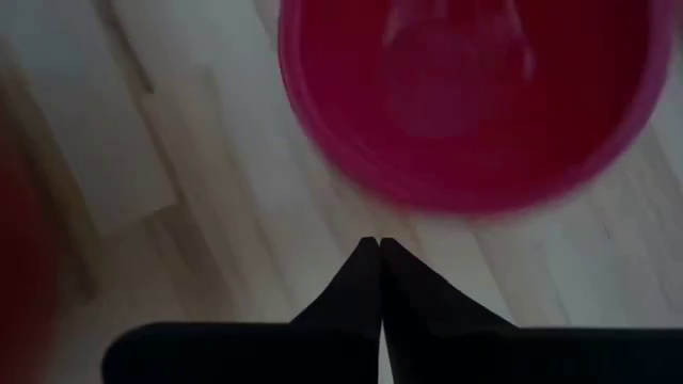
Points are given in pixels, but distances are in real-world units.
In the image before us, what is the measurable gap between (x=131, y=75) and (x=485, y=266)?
0.586ft

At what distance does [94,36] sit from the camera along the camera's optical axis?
0.507 feet

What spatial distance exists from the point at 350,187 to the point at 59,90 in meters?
0.140

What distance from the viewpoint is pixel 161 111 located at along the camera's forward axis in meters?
0.154

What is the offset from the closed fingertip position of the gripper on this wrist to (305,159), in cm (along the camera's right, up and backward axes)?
(-2.7, 3.4, -4.3)

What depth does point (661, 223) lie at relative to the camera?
5.77 inches

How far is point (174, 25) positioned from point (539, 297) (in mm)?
201

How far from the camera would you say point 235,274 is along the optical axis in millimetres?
156

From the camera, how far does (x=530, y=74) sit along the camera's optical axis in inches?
5.44

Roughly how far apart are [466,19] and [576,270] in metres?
0.117

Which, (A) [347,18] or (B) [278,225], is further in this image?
(B) [278,225]

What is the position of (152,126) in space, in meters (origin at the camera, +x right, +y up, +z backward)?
(-0.087, 0.030, -0.155)

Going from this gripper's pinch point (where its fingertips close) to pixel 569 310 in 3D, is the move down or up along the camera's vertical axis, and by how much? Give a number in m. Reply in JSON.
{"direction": "down", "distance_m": 0.033}

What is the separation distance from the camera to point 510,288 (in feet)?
0.494

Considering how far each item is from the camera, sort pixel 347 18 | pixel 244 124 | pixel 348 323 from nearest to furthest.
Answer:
pixel 348 323
pixel 347 18
pixel 244 124

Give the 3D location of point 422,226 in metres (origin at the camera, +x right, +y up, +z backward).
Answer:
(0.034, -0.014, -0.151)

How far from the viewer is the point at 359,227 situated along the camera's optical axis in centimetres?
15.3

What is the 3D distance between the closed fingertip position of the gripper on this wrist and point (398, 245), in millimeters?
11

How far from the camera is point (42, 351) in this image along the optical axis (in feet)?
0.524

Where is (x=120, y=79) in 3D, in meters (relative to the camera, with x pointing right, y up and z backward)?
(-0.101, 0.052, -0.155)

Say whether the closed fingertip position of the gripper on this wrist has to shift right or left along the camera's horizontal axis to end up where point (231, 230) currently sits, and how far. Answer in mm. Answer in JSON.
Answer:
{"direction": "left", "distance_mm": 61}

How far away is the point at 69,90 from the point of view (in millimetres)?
156

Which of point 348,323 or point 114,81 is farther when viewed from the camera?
point 114,81

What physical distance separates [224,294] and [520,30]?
16.9 cm

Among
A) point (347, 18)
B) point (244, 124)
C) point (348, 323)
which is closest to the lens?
point (348, 323)

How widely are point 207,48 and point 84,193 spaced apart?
3.44 inches

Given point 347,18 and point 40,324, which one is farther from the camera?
point 40,324
